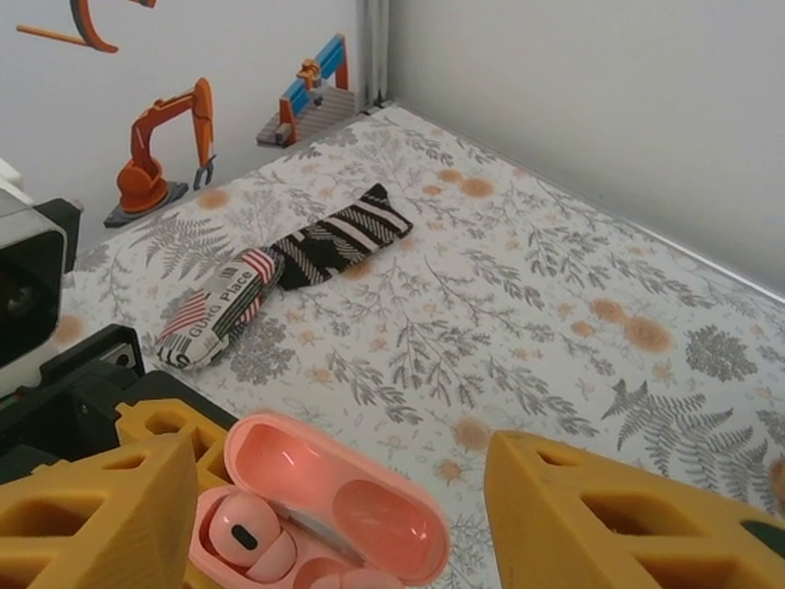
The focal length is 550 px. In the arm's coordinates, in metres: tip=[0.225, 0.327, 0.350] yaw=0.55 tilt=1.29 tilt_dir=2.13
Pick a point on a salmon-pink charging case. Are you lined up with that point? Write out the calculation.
Salmon-pink charging case: pixel (351, 513)
Going straight down, the gripper lands at: (352, 565)
Offset right in the picture ≈ 0.000 m
Offset up in the picture ≈ 0.010 m
Picture right, in the arm's axes = (cos(yaw), sin(yaw)) = (cos(0.55), sin(0.55)) = (0.853, 0.523)
Picture up, in the arm's axes = (-sin(yaw), cos(yaw)) = (-0.523, 0.853)
Move = offset right × picture right + offset up × picture up = 0.000 × (0.853, 0.523) + 0.010 × (-0.523, 0.853) = (-0.005, 0.009) m
New position = tip + move = (0.225, 0.327) + (-0.005, 0.009) = (0.220, 0.336) m
Length of the move = √((-0.005)² + 0.009²) = 0.010 m
Lined up (within 0.02 m)? 0.010 < 0.02, so yes
